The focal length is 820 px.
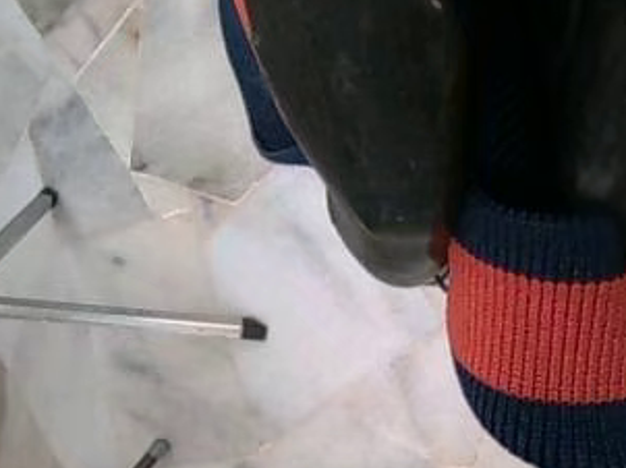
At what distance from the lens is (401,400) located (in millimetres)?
996

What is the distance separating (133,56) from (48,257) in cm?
38.2

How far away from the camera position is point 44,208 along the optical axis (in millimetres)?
1318

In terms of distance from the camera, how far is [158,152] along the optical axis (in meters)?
1.207

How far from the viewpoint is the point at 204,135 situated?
114.8 cm

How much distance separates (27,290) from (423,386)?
77.3cm

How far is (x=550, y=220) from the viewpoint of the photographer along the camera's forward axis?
2.56 inches

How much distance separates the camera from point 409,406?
99.0 cm

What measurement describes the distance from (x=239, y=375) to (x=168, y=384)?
14.8cm

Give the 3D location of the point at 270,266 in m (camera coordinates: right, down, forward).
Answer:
(-0.053, 0.044, 1.104)

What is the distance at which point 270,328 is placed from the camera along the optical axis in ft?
3.664

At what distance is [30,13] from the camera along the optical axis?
1338mm

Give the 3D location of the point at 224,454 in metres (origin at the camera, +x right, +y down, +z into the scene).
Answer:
(-0.129, 0.324, 1.204)

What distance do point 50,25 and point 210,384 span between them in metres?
0.573

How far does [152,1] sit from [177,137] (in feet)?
0.581

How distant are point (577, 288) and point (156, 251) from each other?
47.17 inches

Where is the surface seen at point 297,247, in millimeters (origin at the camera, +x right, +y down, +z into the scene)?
(-17, 19, 1072)

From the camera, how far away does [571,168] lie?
63 millimetres
